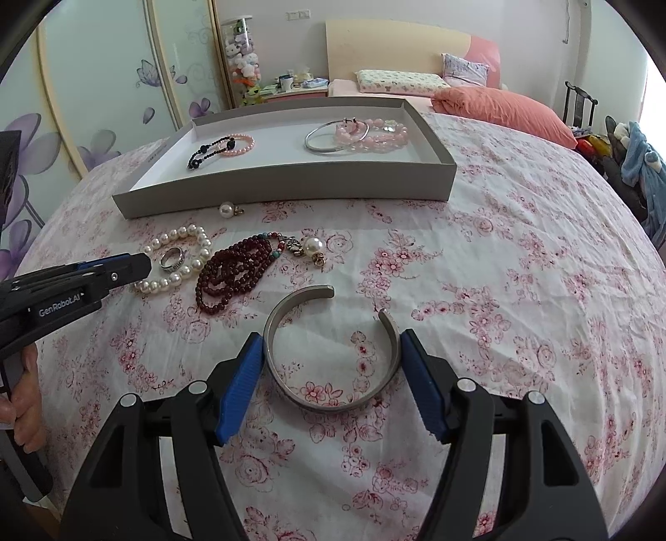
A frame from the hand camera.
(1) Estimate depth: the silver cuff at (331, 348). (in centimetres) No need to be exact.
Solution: 12 cm
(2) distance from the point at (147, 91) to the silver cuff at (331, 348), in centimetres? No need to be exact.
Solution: 157 cm
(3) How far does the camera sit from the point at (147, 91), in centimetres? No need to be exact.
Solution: 84 cm
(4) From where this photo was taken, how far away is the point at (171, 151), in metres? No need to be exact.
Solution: 0.27 m
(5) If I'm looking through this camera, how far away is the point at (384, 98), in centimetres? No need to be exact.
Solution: 29 cm
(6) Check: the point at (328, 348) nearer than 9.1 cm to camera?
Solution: No
